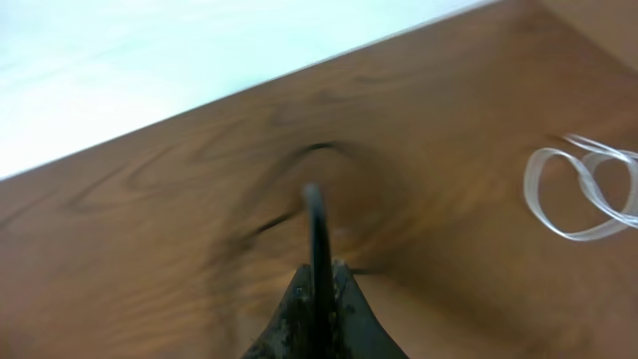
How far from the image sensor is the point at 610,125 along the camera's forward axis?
1.526 feet

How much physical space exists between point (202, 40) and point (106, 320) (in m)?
0.398

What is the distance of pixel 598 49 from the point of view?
1.769 ft

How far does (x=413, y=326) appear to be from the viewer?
14.31 inches

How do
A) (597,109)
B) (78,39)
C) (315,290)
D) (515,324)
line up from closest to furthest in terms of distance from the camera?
(315,290) → (515,324) → (78,39) → (597,109)

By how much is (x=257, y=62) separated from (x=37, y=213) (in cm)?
41.3

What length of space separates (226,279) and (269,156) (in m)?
0.190

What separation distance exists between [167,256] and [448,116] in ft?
1.503

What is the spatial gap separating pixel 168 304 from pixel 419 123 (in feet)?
1.422

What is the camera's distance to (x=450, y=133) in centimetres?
48.7

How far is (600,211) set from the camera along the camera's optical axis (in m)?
0.405

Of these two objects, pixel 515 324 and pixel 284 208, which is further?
pixel 284 208

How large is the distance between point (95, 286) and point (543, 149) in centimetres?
64.4

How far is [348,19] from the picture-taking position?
21.21 inches

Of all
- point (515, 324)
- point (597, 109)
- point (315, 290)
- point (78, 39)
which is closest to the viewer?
point (315, 290)

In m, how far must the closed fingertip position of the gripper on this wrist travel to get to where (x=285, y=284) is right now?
0.323

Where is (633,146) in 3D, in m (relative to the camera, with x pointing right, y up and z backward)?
(0.439, 0.044, -0.444)

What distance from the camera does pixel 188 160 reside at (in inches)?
20.08

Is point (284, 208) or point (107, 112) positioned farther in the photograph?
point (107, 112)

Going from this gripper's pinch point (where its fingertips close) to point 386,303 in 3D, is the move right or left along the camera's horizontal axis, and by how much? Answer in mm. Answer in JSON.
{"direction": "right", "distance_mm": 83}

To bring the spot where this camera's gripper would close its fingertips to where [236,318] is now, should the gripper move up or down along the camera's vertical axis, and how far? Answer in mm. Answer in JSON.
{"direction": "down", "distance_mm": 134}

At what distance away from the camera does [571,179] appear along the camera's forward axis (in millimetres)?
430

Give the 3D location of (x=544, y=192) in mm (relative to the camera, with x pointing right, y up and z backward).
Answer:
(303, -20, -425)

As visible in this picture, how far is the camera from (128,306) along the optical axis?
0.406 metres

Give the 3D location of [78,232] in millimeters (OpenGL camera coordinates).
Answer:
(-345, -80, -465)

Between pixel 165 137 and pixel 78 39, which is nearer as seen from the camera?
pixel 78 39

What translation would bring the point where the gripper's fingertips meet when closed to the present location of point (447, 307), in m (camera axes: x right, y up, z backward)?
(0.151, -0.114, -0.275)
